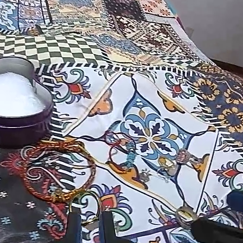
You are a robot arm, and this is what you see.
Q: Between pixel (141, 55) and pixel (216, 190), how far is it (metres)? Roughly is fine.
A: Around 0.24 m.
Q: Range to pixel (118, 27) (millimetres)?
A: Around 667 mm.
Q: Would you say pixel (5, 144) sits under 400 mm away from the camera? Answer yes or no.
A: Yes.
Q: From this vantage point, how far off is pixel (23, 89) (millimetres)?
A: Around 231 mm.
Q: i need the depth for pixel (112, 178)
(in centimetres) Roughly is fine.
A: Around 21 cm.
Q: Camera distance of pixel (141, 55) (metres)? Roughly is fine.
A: Around 0.38 m.
